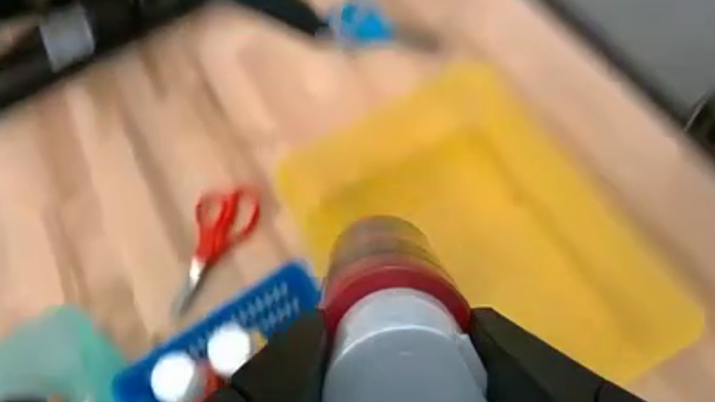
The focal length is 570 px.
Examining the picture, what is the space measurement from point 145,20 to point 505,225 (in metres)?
0.441

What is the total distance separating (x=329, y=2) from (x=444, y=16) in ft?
0.405

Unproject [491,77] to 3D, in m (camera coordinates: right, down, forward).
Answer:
(0.103, -0.095, 0.443)

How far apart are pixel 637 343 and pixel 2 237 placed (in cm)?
54.7

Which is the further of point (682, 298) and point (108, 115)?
point (108, 115)

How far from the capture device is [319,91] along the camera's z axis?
21.49 inches

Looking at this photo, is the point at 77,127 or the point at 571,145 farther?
the point at 77,127

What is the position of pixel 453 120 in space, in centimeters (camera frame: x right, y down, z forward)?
(8.2, -6.8, 49.2)

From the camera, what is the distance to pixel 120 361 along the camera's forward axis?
17.15 inches

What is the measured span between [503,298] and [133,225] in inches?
12.81

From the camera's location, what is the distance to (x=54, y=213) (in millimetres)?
522

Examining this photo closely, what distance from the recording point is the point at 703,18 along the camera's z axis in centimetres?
160.9

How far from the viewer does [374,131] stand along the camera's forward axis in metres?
0.453

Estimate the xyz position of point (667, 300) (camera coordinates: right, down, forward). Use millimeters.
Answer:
(209, 67, 379)

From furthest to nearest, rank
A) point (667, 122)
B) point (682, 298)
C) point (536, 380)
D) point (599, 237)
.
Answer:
1. point (667, 122)
2. point (599, 237)
3. point (682, 298)
4. point (536, 380)

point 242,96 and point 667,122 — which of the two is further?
point 242,96

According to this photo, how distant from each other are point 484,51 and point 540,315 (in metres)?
0.259

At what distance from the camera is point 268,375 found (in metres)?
0.075

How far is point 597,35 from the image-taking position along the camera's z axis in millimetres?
526

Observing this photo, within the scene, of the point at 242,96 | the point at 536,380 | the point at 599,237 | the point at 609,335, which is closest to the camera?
the point at 536,380

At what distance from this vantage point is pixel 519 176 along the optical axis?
0.463 meters

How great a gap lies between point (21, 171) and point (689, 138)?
1.987ft

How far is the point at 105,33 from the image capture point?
23.91 inches
